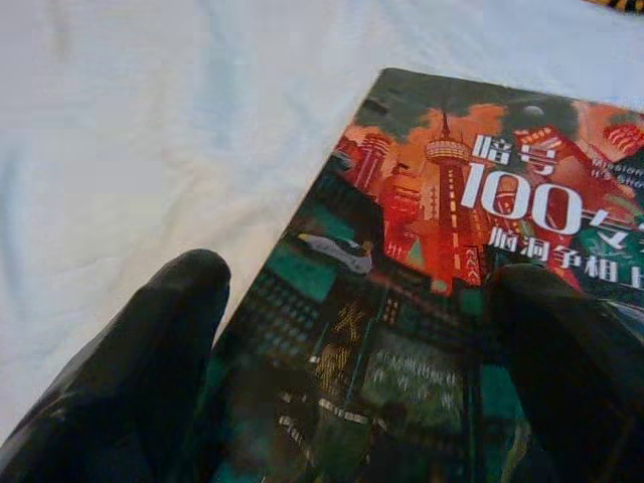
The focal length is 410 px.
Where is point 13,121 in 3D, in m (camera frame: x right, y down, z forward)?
(-0.145, -0.057, 0.188)

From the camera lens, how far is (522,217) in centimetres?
14.3

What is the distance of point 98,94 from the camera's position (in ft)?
0.660

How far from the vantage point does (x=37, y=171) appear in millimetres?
168

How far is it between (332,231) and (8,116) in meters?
0.168

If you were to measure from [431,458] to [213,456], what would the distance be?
4.8cm

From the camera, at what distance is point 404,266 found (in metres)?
0.128

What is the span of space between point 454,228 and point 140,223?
0.372 feet

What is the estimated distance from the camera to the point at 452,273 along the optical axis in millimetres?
126

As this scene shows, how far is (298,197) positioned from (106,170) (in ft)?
0.269

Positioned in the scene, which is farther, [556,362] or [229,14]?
[229,14]

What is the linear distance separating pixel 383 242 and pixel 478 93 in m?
0.104

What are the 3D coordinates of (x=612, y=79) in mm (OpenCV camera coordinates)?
(146, -83, 207)

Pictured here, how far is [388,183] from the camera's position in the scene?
155mm

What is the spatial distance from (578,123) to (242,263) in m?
0.155

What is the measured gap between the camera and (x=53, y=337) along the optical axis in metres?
0.124

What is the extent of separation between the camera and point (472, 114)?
181mm

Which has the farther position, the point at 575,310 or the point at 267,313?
the point at 267,313

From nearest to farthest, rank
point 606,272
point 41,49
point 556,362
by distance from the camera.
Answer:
point 556,362, point 606,272, point 41,49

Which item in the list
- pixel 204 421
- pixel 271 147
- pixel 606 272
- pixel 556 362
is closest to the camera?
pixel 556 362

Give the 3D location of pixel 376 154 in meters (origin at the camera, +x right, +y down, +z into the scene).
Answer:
(0.021, -0.036, 0.166)

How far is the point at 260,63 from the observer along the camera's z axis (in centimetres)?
21.8

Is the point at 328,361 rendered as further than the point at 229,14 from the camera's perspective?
No
